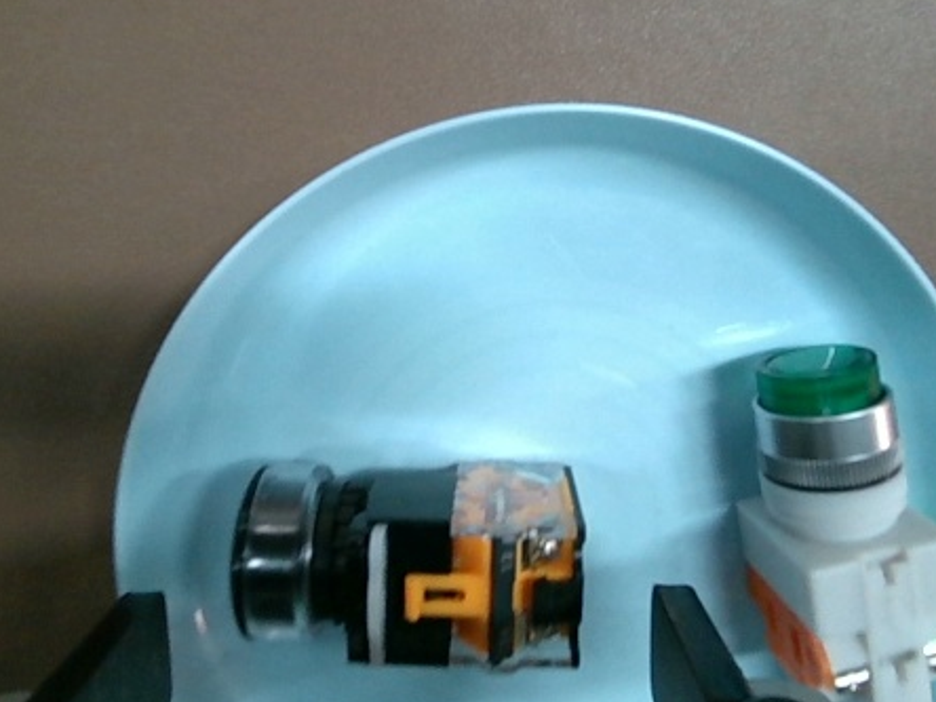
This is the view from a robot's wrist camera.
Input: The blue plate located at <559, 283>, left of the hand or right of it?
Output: right
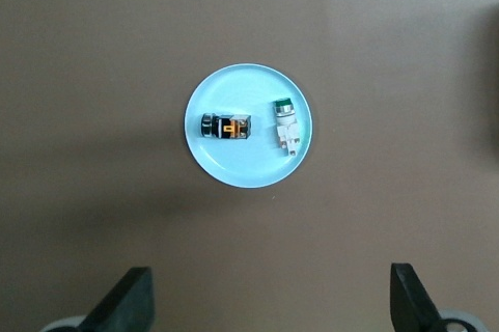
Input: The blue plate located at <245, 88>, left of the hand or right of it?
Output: left
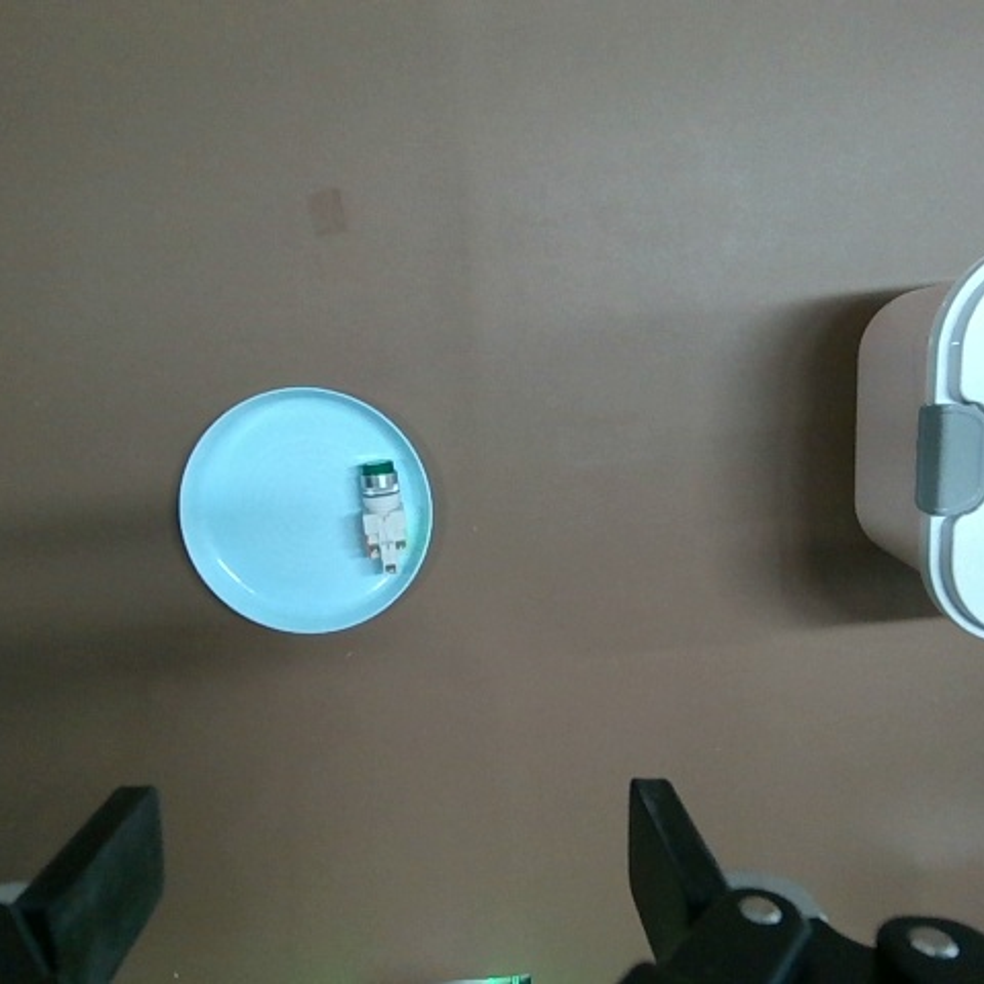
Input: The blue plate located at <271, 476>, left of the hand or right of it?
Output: left
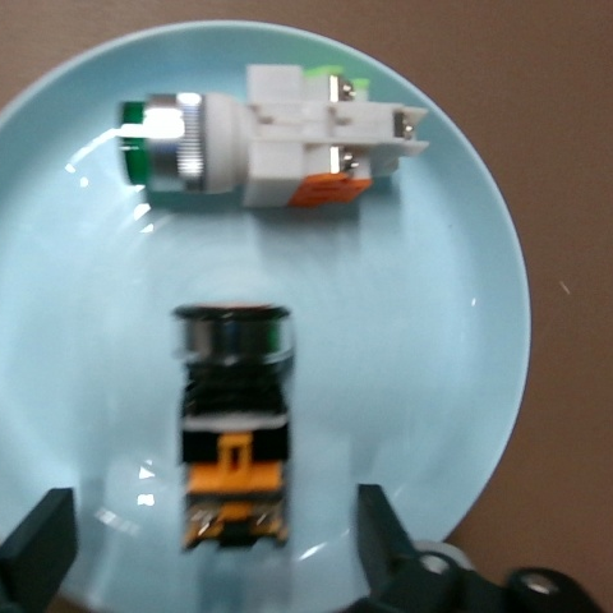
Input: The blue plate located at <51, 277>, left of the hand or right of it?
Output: left
